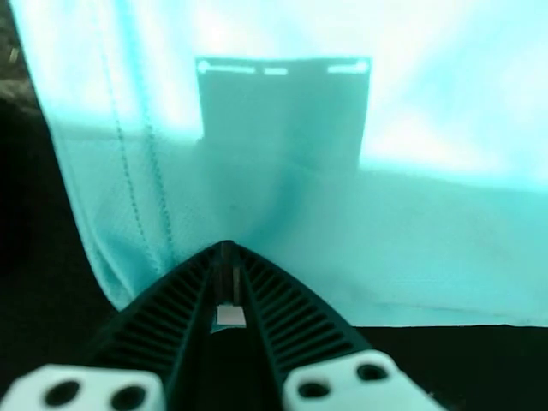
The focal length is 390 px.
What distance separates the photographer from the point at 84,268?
0.131 meters

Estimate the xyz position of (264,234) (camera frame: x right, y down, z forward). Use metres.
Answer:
(0.000, 0.011, 0.127)

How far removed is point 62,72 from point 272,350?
3.34 inches

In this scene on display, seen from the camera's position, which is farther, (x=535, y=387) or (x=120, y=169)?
(x=535, y=387)

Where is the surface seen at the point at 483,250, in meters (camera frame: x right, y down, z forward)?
(0.072, 0.017, 0.130)

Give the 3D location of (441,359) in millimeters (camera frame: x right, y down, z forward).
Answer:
(67, 60, 148)

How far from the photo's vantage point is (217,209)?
12.3cm

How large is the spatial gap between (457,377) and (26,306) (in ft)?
0.539

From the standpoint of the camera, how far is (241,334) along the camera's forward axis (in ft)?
0.457

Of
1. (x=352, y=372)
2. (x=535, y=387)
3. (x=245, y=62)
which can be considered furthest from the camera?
(x=535, y=387)

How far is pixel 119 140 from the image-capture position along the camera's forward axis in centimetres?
10.9

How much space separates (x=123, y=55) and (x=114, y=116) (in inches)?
0.63

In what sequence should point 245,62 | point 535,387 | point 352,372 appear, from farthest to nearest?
point 535,387, point 245,62, point 352,372

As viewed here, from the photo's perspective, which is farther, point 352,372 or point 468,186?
point 468,186

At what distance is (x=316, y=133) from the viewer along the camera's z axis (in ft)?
0.380

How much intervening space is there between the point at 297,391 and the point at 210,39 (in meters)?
0.085

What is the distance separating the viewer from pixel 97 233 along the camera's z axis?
118 mm

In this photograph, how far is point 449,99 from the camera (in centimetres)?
11.2

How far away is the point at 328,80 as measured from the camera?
0.355 feet

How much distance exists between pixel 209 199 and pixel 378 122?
0.183ft

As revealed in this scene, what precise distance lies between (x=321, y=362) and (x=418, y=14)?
0.089 meters

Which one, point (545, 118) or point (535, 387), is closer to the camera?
point (545, 118)

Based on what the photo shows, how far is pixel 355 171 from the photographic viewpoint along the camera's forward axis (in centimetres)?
12.1
